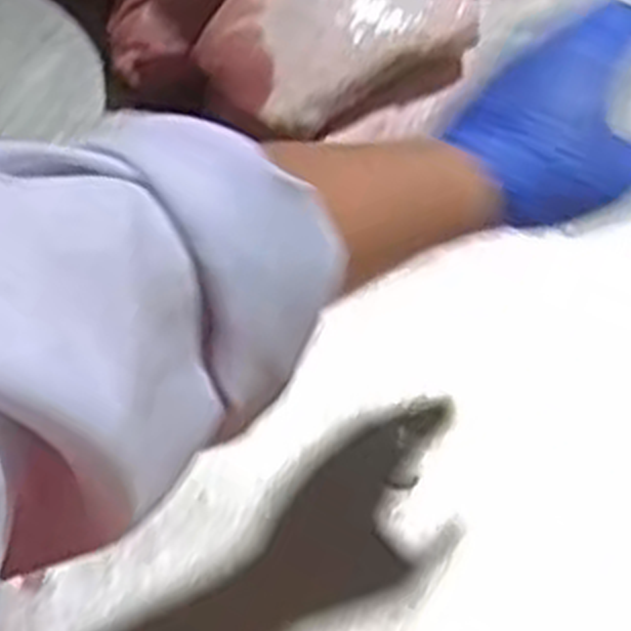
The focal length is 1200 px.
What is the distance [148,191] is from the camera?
0.376 meters

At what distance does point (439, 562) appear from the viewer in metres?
0.710

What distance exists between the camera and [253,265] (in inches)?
15.01

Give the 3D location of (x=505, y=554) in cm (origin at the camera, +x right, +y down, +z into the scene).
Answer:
(11.0, 14.0, 71.5)

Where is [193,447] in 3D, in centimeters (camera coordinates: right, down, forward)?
(-4.0, 4.3, 38.9)

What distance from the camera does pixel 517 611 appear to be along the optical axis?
69.9cm

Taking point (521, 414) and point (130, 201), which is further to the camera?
point (521, 414)

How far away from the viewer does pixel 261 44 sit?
29.59 inches

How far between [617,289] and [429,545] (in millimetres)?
223

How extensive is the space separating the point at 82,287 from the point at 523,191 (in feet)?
0.813

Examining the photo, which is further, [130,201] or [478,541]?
[478,541]

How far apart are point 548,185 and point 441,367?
255 millimetres

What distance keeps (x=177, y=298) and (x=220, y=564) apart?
1.193ft

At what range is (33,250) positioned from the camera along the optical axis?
32.0cm

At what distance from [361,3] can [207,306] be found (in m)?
0.430

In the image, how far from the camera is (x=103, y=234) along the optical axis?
0.344m

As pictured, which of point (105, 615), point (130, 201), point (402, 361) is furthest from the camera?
point (402, 361)

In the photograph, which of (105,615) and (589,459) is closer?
(105,615)

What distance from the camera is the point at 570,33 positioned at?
54.4 centimetres

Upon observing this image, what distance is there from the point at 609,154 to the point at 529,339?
0.899 feet

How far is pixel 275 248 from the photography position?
0.385m

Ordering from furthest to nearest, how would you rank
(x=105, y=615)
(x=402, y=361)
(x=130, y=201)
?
(x=402, y=361), (x=105, y=615), (x=130, y=201)

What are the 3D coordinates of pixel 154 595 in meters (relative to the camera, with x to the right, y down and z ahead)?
(-0.093, 0.162, 0.693)
